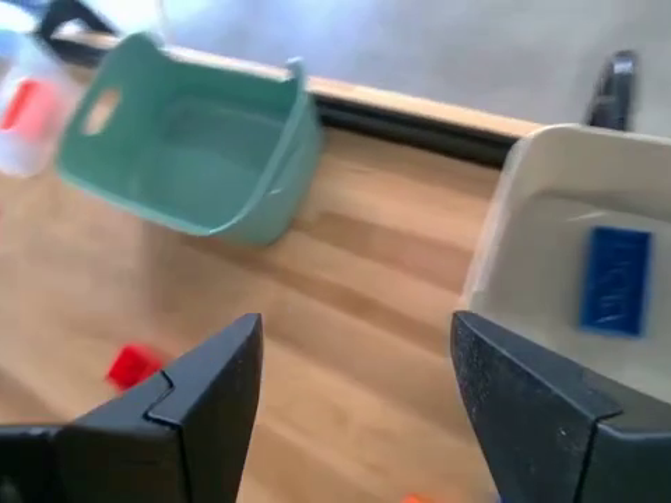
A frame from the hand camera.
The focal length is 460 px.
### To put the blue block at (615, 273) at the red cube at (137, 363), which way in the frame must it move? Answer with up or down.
down

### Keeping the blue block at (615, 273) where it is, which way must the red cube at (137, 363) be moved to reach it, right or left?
right

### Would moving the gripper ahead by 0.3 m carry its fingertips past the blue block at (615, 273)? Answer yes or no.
yes

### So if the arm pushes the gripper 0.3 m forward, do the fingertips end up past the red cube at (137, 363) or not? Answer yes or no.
yes

